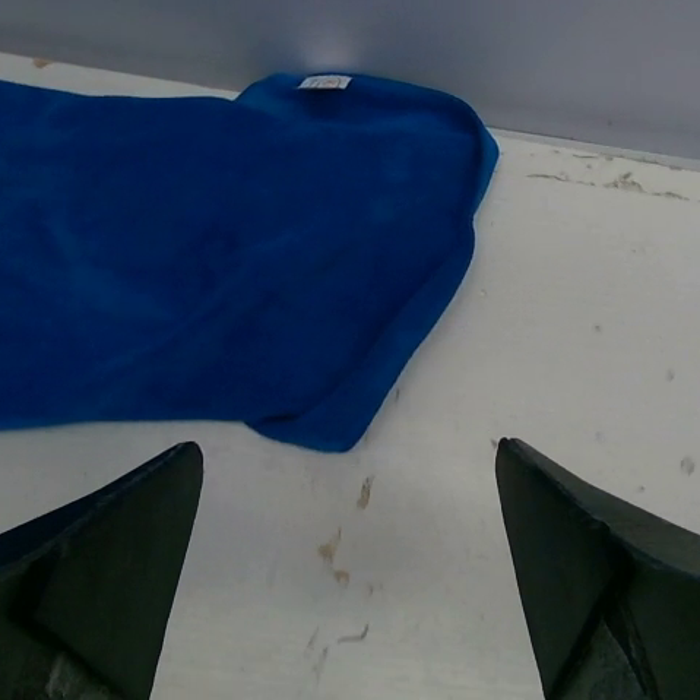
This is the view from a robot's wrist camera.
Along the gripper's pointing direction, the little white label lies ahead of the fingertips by 22 centimeters.
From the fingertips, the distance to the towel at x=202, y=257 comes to 16 centimeters.
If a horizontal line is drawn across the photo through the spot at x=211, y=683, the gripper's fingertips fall above it.
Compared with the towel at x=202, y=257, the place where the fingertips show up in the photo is lower.
